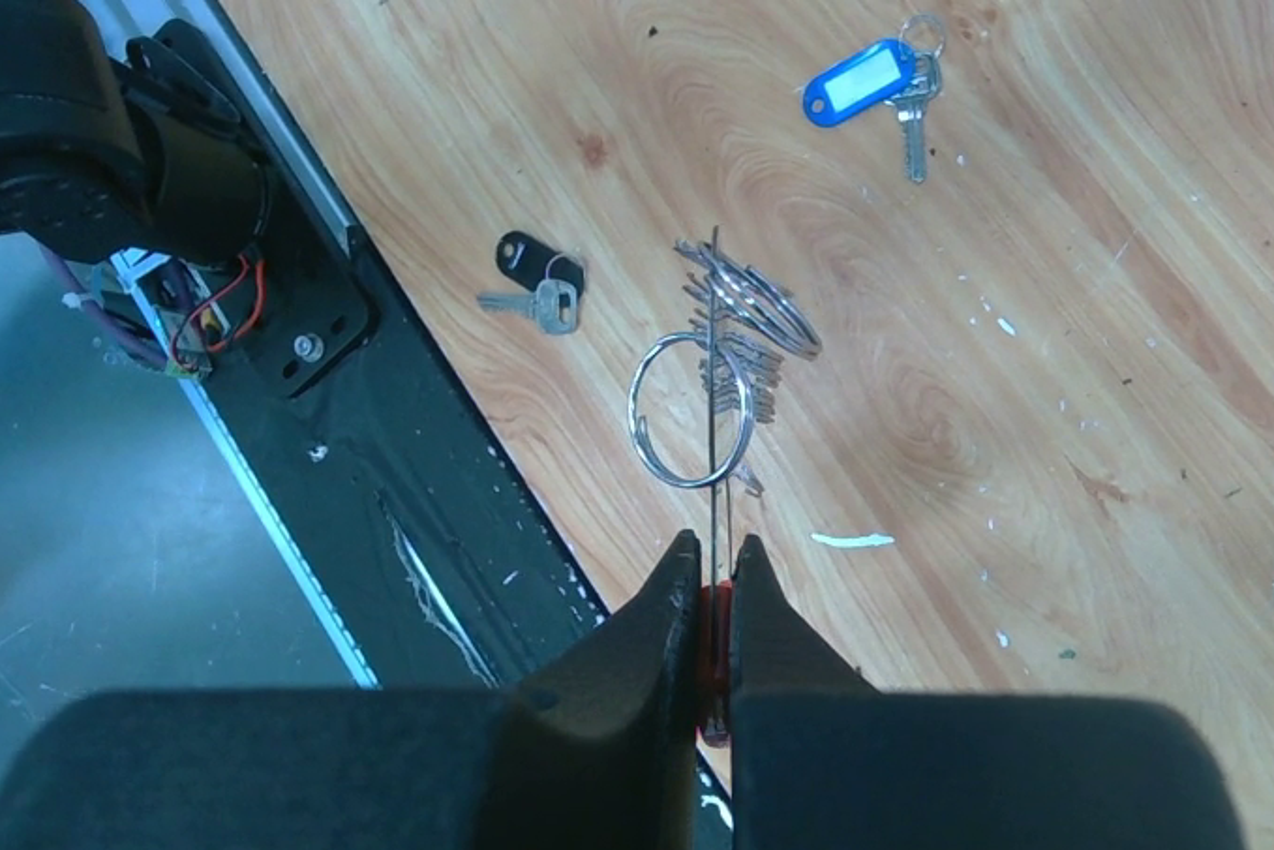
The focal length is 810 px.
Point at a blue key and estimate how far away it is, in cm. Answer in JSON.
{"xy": [869, 75], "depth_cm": 32.9}
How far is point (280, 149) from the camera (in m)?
0.402
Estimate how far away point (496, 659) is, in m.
0.378
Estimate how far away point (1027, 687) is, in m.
0.322
